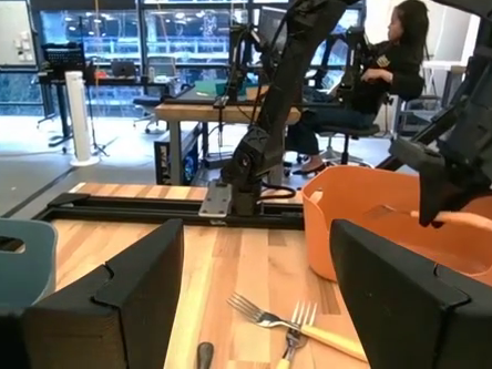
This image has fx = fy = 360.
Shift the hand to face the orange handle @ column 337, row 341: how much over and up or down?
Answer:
Right: 10.9 cm and down: 24.1 cm.
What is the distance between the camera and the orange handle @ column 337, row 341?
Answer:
37.7 cm.
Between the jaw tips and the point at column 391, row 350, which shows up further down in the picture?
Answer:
The point at column 391, row 350.
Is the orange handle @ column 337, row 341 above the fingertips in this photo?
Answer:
No.
